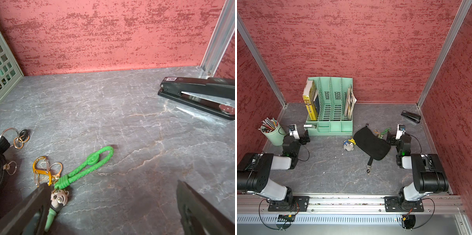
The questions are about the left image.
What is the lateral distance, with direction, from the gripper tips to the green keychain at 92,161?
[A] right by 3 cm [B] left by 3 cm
[B] left by 3 cm

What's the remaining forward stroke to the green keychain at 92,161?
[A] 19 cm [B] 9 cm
[B] 9 cm

